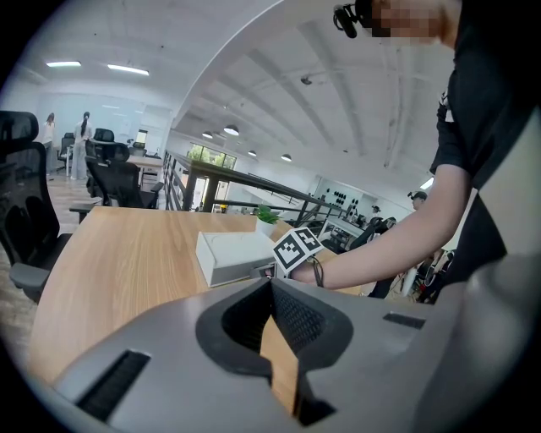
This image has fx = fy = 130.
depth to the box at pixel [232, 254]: 1.1 ft
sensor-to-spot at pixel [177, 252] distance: 1.1 ft
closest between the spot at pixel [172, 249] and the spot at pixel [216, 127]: The spot at pixel [172, 249]
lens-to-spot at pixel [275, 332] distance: 0.7 ft
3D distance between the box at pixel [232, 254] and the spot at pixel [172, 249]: 0.7 ft
